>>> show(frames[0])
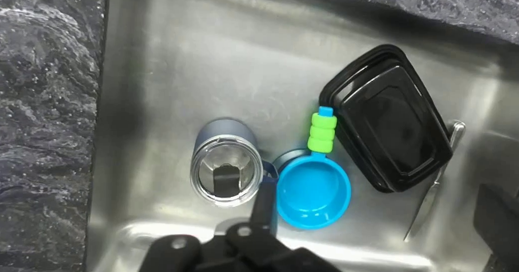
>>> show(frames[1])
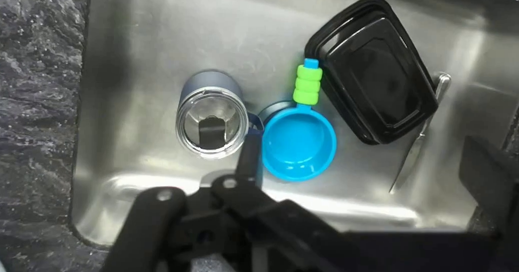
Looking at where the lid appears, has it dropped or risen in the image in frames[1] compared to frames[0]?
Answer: Risen
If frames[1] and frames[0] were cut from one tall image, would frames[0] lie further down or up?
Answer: Up
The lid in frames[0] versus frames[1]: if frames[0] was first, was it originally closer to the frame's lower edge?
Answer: Yes
